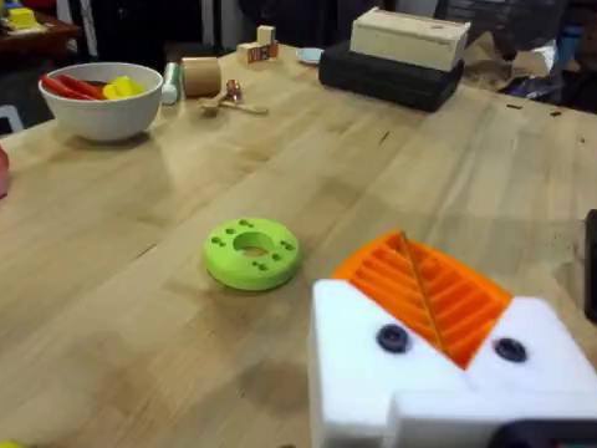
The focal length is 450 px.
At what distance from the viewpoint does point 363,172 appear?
0.59 m

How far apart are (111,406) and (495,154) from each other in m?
0.60

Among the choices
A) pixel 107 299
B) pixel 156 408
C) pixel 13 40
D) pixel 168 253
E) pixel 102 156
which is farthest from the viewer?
pixel 13 40

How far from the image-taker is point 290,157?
2.007ft

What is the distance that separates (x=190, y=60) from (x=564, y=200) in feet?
1.92

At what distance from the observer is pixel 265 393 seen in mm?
319

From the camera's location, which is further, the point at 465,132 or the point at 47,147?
the point at 465,132

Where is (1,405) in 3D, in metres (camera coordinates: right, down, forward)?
(-0.197, 0.120, 0.297)

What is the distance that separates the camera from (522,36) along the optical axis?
127.0 centimetres

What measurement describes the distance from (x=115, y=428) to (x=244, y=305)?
13.6 cm

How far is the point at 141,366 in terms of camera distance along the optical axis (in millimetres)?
329

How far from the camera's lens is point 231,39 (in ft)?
8.66

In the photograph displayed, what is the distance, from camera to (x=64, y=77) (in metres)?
0.61

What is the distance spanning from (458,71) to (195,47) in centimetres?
191.0

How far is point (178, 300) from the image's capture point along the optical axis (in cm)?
38.4

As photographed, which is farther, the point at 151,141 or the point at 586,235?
the point at 151,141

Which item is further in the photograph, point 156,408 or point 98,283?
point 98,283

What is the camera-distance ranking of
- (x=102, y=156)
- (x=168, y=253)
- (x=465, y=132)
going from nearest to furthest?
(x=168, y=253)
(x=102, y=156)
(x=465, y=132)

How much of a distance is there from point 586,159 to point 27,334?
0.74 metres

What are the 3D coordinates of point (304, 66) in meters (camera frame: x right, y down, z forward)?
(0.012, -0.327, 0.946)

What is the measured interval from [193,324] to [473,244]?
30.1 centimetres

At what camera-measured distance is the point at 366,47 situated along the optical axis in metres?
0.82

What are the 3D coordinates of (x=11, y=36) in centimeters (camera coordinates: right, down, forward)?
(-83.8, -54.7, 131.7)
